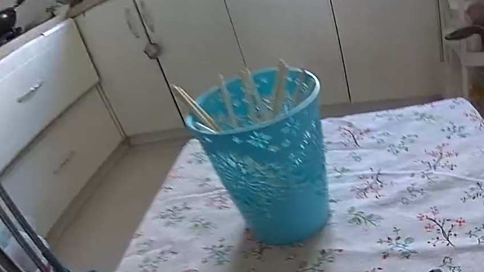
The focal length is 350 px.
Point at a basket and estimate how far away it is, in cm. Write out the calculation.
Pixel: (270, 166)
Edges: (211, 162), (324, 153)
Size in the image = sqrt((324 - 211)**2 + (162 - 153)**2) = 113 px
Actual size ~ 10.8 cm
Distance from the camera = focal length * actual size / size in the image = 350 * 10.8 / 113 = 33.5 cm
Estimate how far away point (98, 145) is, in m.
1.477
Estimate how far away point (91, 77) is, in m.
1.394
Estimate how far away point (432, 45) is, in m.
1.078
